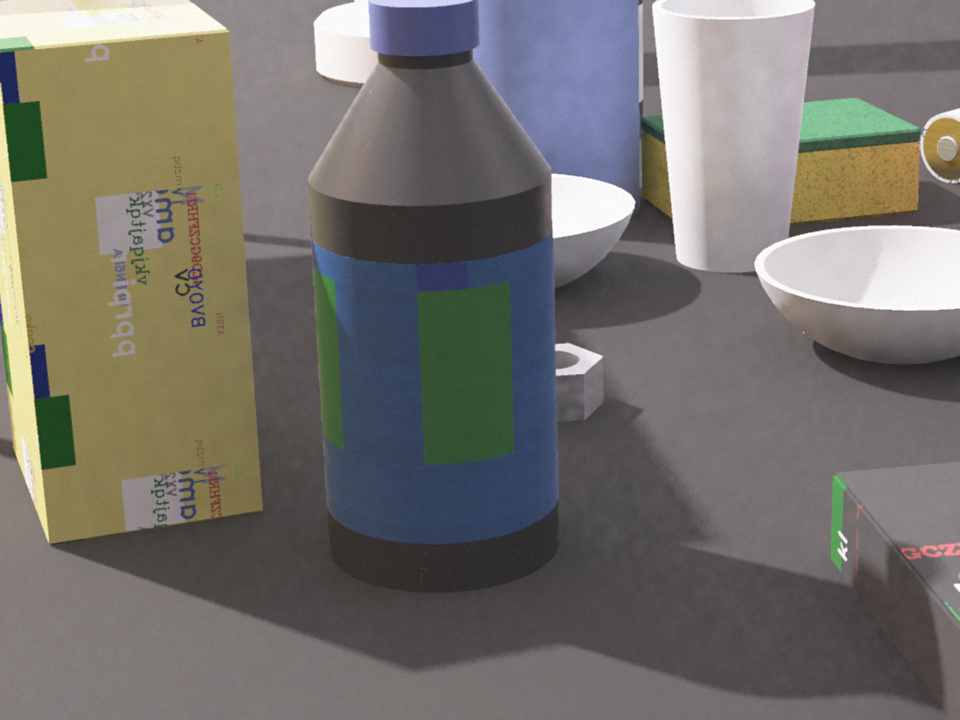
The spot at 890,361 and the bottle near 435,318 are 24.6 centimeters apart.
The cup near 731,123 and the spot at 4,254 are 32.4 centimeters apart.
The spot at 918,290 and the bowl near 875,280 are 1.7 centimeters apart.
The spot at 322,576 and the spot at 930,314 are 24.4 centimeters apart.
